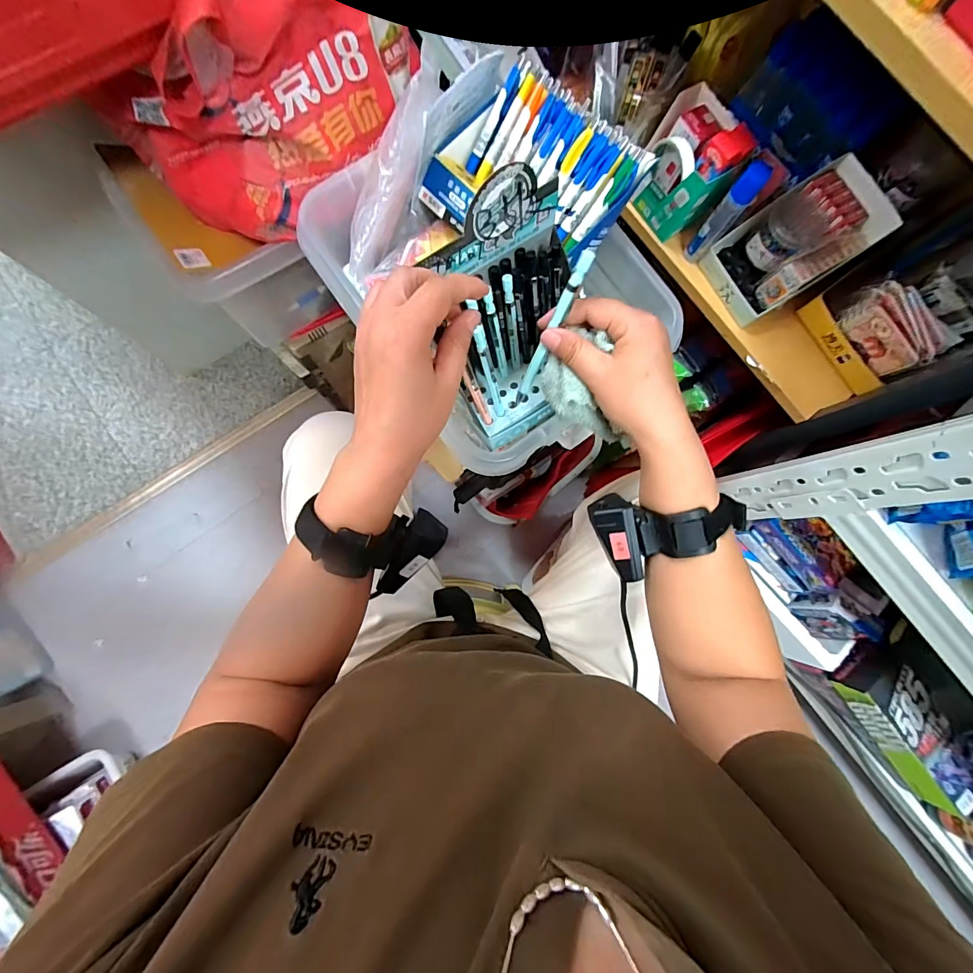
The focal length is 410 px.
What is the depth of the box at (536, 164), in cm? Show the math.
Opposite edges: (586, 110), (477, 256)
Real size ≈ 18.1 cm
Size in the image = √((586 − 477)² + (256 − 110)²) = 182 px
Depth = focal length × real size ÷ size in the image = 410 × 18.1 ÷ 182 = 40.8 cm
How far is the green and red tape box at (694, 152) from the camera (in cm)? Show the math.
Opposite edges: (729, 110), (646, 224)
Real size ≈ 17.7 cm
Size in the image = √((729 − 646)² + (224 − 110)²) = 141 px
Depth = focal length × real size ÷ size in the image = 410 × 17.7 ÷ 141 = 51.5 cm
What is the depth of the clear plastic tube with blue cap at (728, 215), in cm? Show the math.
Opposite edges: (767, 161), (692, 261)
Real size ≈ 15.2 cm
Size in the image = √((767 − 692)² + (261 − 161)²) = 125 px
Depth = focal length × real size ÷ size in the image = 410 × 15.2 ÷ 125 = 49.9 cm
